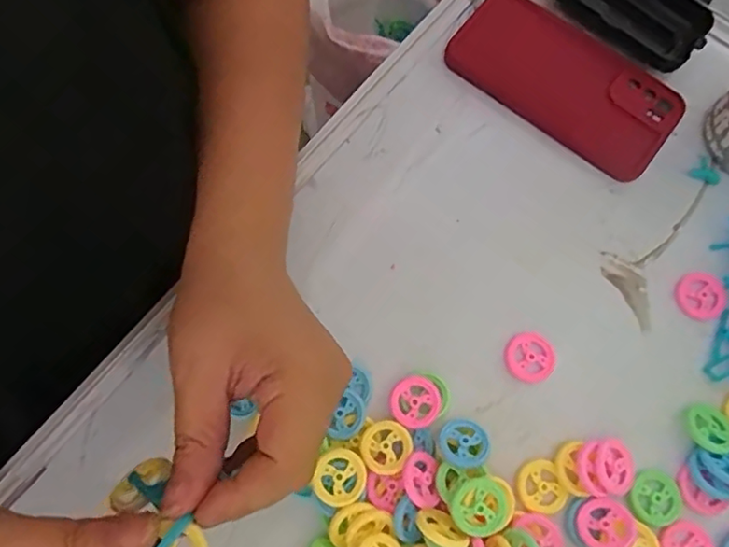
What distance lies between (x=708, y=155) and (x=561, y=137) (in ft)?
0.328

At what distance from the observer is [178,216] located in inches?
20.74

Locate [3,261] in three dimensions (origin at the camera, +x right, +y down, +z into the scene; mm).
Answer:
(-301, -10, 472)

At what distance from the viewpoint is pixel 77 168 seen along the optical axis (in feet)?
1.644

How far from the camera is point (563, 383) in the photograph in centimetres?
34.7

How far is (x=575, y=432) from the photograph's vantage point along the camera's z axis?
1.100ft

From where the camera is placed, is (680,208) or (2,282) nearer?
(680,208)

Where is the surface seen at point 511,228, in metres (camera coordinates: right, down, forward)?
(0.099, -0.030, 0.381)

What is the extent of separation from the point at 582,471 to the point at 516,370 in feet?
0.222

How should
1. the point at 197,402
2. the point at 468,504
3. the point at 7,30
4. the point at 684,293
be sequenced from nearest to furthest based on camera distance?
the point at 197,402 < the point at 468,504 < the point at 684,293 < the point at 7,30

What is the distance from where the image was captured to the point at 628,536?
30.7 cm

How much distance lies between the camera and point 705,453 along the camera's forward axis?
32.7 cm

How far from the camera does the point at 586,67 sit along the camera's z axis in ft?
1.318

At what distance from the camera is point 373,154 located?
1.294 ft

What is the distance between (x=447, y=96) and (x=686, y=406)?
10.07 inches

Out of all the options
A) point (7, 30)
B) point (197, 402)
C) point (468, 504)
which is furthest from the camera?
point (7, 30)

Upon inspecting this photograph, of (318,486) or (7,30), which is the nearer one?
(318,486)

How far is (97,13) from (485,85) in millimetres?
332

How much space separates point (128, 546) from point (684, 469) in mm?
301

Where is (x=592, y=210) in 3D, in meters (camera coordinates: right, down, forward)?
(0.154, -0.042, 0.383)

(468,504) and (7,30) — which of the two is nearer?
(468,504)

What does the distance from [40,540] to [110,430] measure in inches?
5.33

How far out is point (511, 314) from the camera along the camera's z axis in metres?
0.367
